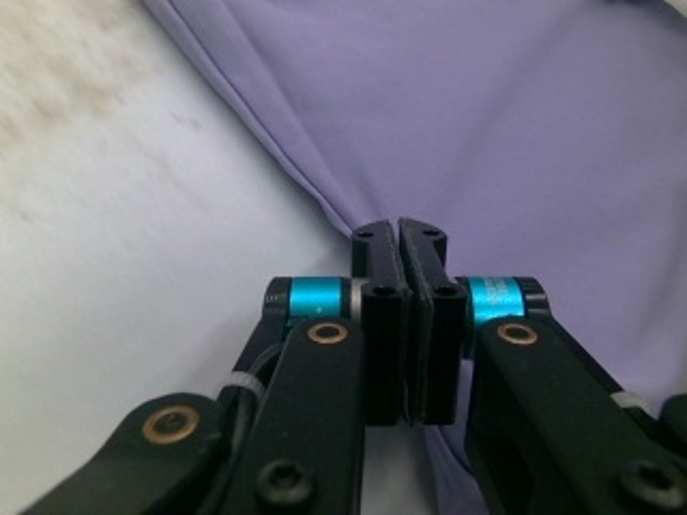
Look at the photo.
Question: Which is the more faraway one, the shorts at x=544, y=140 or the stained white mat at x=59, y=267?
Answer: the shorts

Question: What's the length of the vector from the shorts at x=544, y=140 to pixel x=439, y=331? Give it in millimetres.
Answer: 114 millimetres

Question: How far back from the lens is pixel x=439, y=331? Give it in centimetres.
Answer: 7.5 centimetres

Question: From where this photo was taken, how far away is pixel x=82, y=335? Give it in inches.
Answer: 3.7 inches

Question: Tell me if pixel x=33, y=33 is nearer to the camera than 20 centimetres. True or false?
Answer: true

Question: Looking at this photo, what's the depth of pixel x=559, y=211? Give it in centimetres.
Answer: 14.1 centimetres

